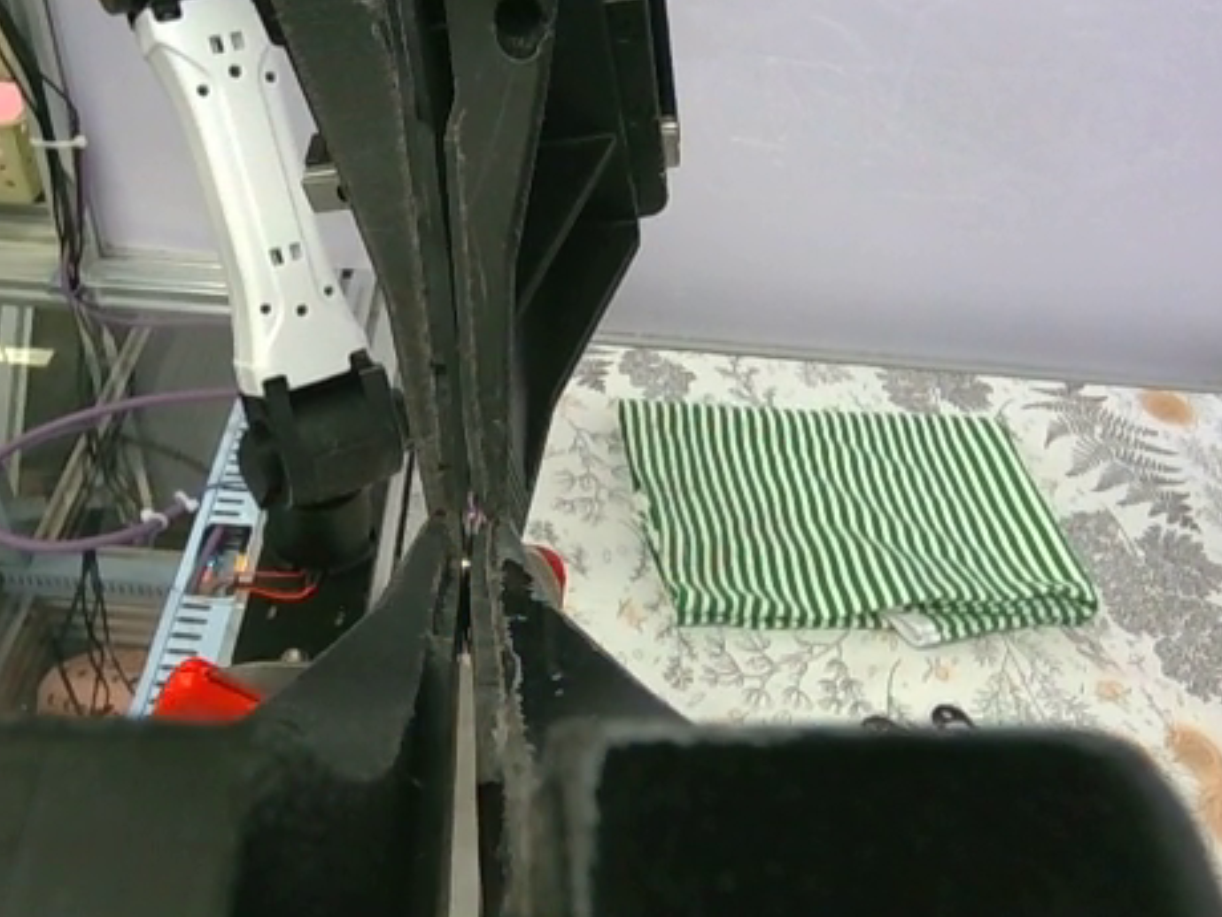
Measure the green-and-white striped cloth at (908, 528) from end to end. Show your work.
Real size ≈ 27.0 cm
Edge pixels: (646, 516), (1060, 536)
Size in the image = √((1060 − 646)² + (536 − 516)²) = 414 px
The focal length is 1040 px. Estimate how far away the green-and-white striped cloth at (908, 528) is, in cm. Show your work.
Depth = focal length × real size / size in the image = 1040 × 27.0 / 414 = 67.8 cm
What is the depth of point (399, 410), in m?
0.592
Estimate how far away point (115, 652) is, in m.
0.588
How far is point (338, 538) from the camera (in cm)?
60.8
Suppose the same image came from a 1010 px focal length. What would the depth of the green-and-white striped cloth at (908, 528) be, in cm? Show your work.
Depth = focal length × real size / size in the image = 1010 × 27.0 / 414 = 65.9 cm
